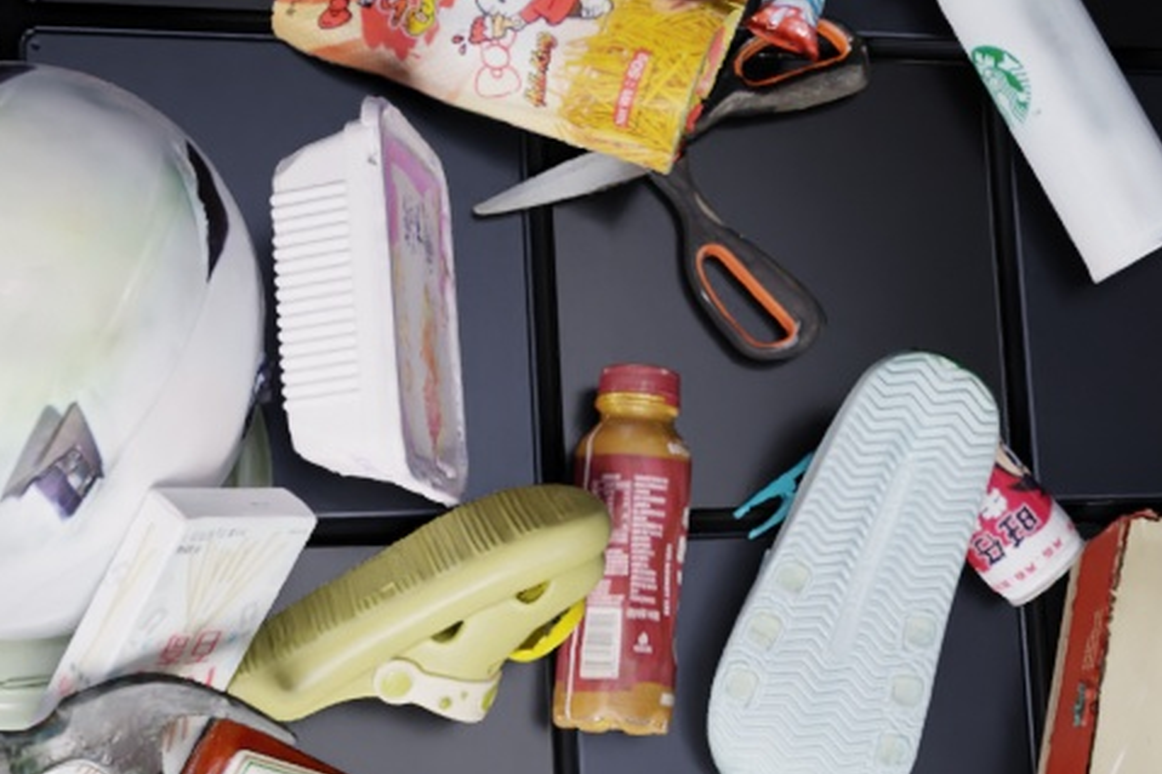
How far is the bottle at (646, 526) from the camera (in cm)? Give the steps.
Edges: (641, 363), (611, 732)
True size parallel to the image plane ~ 17.8 cm
Size in pixels = sqrt((641 - 611)**2 + (732 - 363)**2) = 370 px
Focal length ~ 2230 px
Depth = focal length * true size / size in pixels = 2230 * 17.8 / 370 = 107.3 cm
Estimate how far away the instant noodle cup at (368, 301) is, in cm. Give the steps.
Edges: (368, 96), (393, 485)
True size parallel to the image plane ~ 17.9 cm
Size in pixels = sqrt((393 - 368)**2 + (485 - 96)**2) = 390 px
Depth = focal length * true size / size in pixels = 2230 * 17.9 / 390 = 102.4 cm
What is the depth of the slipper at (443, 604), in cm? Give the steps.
Edges: (261, 710), (605, 507)
True size parallel to the image plane ~ 18.4 cm
Size in pixels = sqrt((605 - 261)**2 + (710 - 507)**2) = 399 px
Depth = focal length * true size / size in pixels = 2230 * 18.4 / 399 = 102.8 cm
